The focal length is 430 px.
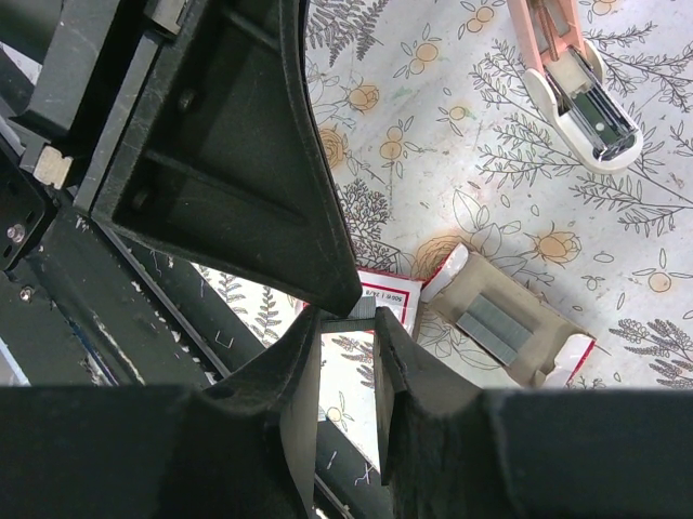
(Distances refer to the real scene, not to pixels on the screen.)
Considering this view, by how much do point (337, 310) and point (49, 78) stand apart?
100 millimetres

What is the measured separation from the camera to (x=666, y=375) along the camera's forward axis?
19.2 cm

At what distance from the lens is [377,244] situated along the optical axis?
0.245m

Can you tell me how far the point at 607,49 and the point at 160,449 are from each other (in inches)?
10.43

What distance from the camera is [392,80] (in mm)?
252

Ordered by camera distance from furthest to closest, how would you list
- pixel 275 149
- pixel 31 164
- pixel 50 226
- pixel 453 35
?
pixel 50 226, pixel 453 35, pixel 275 149, pixel 31 164

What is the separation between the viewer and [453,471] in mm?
37

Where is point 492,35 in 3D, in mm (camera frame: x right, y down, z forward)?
(79, -128, 235)

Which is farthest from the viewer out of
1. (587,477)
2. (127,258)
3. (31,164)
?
(127,258)

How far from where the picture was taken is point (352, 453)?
0.789 feet

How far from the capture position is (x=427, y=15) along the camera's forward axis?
0.815ft

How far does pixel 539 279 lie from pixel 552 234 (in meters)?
0.024

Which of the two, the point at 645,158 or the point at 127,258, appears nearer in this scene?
the point at 645,158

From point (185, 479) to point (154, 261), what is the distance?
12.02 inches

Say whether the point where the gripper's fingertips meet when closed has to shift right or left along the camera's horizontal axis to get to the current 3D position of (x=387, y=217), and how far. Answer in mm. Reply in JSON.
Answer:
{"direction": "right", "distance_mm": 22}

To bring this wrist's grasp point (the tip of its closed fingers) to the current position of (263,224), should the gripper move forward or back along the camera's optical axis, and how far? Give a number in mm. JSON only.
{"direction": "back", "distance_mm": 20}

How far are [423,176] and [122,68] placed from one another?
166 millimetres

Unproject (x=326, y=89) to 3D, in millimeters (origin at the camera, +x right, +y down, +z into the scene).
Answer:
(-15, -110, 266)

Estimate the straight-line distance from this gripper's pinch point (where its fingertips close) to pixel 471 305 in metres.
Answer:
0.098

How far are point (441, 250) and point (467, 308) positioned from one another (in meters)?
0.034

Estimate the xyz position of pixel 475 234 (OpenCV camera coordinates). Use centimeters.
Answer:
(6.7, -1.6, 22.7)

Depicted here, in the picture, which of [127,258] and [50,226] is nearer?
[127,258]

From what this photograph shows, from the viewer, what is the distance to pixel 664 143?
20.2cm

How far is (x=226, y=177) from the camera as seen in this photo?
0.121 m

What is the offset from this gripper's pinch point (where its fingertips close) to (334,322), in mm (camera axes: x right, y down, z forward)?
(-5, 1, -5)

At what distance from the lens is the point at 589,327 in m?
0.205

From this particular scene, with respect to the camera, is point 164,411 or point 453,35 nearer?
point 164,411
